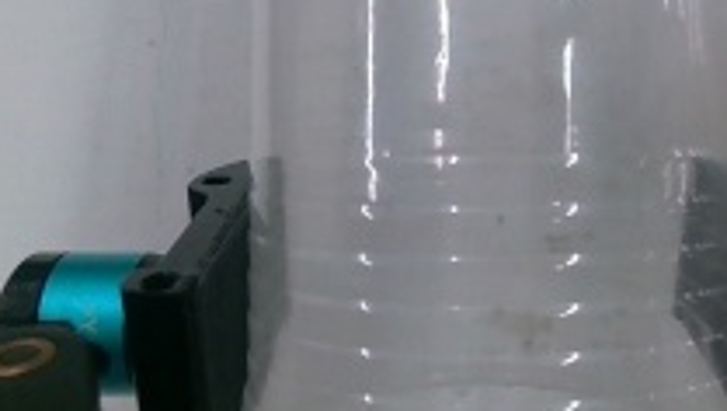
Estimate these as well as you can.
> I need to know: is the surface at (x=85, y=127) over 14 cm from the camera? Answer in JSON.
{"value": true}
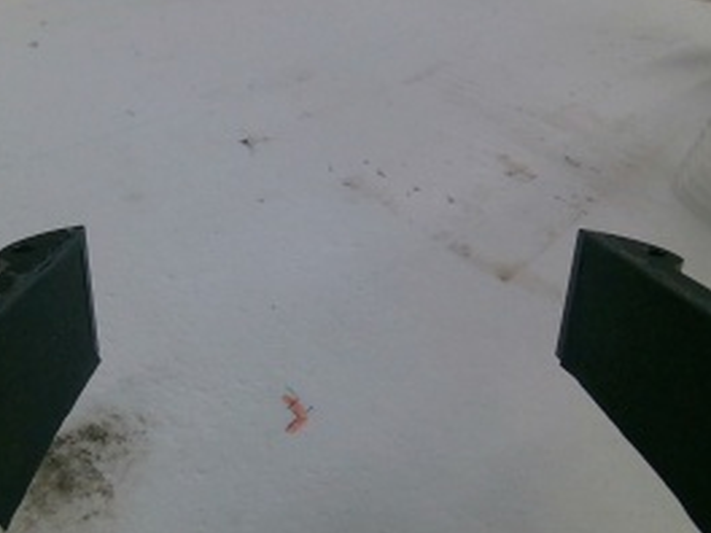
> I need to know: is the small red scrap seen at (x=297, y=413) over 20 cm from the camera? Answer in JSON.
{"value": false}
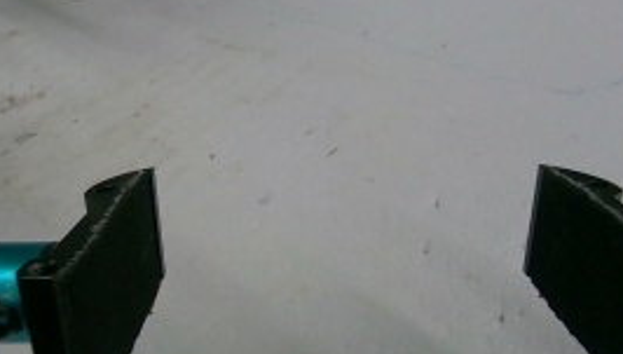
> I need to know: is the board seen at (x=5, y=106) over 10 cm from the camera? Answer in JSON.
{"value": true}
